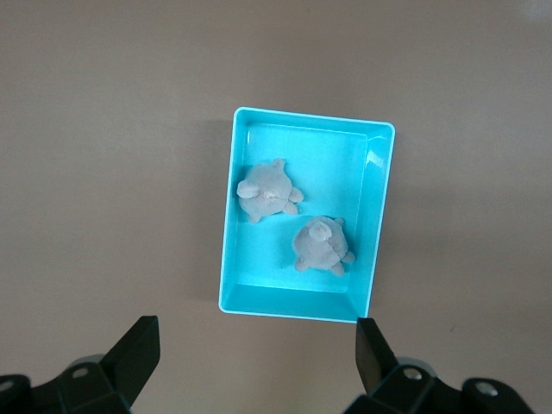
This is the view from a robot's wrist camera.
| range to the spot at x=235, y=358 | 65.7 cm |
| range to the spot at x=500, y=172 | 62.0 cm |
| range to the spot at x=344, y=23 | 57.3 cm |
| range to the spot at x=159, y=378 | 65.9 cm |
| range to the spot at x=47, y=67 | 56.6 cm |
